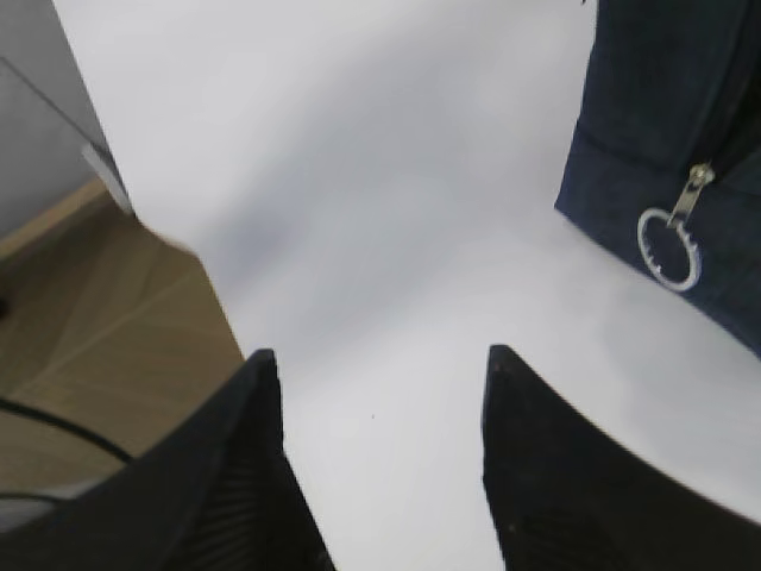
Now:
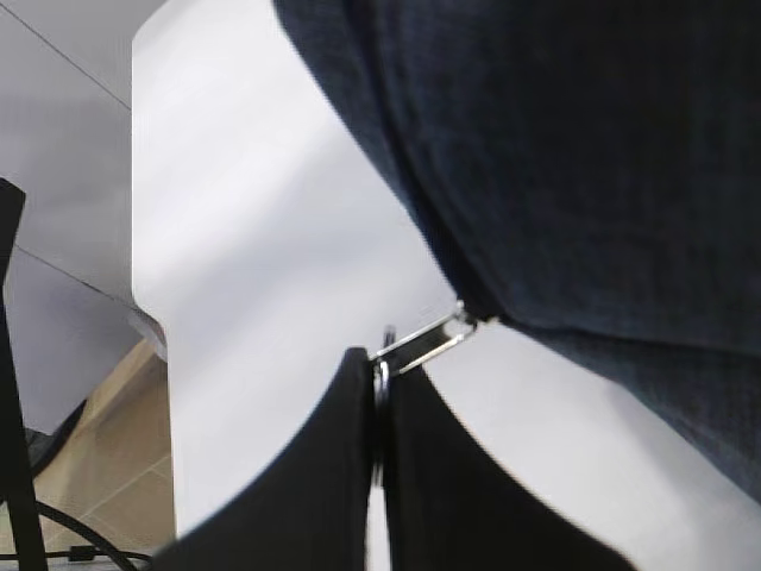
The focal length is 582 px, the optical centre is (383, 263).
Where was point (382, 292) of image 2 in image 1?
[423, 217]
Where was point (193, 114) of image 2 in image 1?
[157, 43]
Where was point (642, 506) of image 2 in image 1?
[635, 340]
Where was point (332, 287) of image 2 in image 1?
[374, 213]
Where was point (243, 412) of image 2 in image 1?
[312, 308]
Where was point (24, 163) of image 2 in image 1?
out of view
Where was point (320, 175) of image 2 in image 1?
[337, 120]
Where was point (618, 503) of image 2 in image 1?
[621, 340]
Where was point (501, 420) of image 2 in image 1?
[537, 300]
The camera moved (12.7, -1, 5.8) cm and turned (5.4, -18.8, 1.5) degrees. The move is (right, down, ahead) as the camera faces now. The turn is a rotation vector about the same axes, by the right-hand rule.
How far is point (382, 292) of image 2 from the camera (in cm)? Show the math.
In image 1: (423, 217)
Lens distortion: small
With the camera's turn undone = (423, 217) rotated by (-5.4, 18.8, -1.5) degrees = (626, 267)
Shift in x = 626 − 382 = 244 px
Pixels from centre = 626 − 383 = 243 px
Depth = (focal length × move right − pixels from centre × move ahead) ÷ shift = (582 × 12.7 − 243 × 5.8) ÷ 244 = (7391.4 − 1409.4) ÷ 244 = 5982 ÷ 244 = 24.5 cm
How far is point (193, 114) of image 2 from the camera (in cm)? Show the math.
In image 1: (157, 43)
Lens distortion: small
With the camera's turn undone = (157, 43) rotated by (-5.4, 18.8, -1.5) degrees = (357, 119)
Shift in x = 357 − 193 = 164 px
Pixels from centre = 357 − 383 = -26 px
Depth = (focal length × move right − pixels from centre × move ahead) ÷ shift = (582 × 12.7 − (-26) × 5.8) ÷ 164 = (7391.4 − (-150.8)) ÷ 164 = 7542.2 ÷ 164 = 46.0 cm
